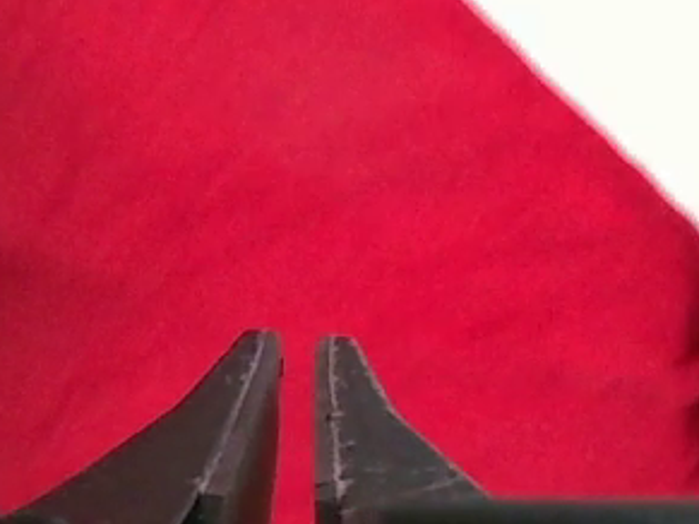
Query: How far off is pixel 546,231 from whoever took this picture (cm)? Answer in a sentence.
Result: Pixel 546,231 sits 32.7 cm from the camera.
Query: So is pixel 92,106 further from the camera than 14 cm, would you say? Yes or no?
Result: yes
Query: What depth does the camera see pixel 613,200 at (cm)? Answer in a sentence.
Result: Relative to the camera, pixel 613,200 sits at a depth of 33.8 cm.
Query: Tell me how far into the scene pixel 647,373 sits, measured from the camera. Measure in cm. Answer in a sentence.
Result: Seen from the camera, pixel 647,373 lies at a depth of 37.4 cm.
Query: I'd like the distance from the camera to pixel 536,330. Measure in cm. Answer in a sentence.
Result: Along the camera's viewing axis, pixel 536,330 is 33.8 cm out.
